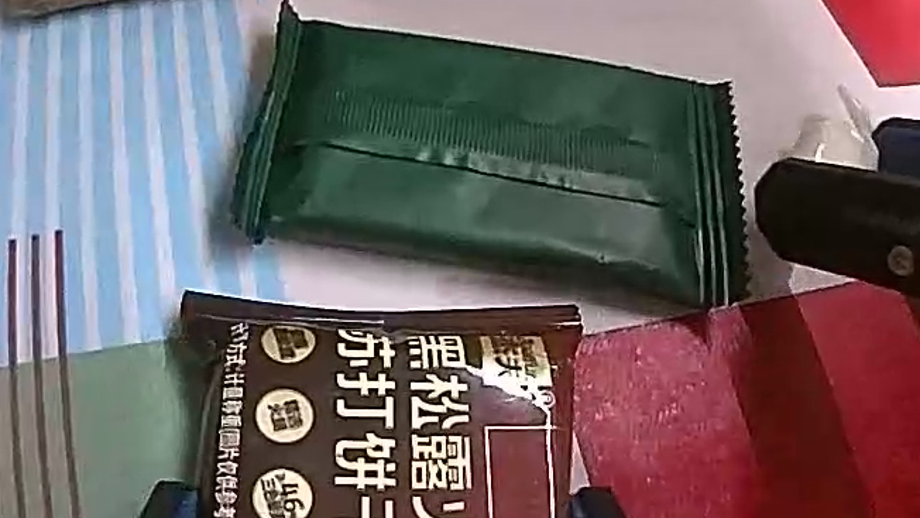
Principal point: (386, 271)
quick one: x, y, z of the dark green snack packet from the camera in inches? axes x right, y up, z forward.
[0.7, 0.8, 5.9]
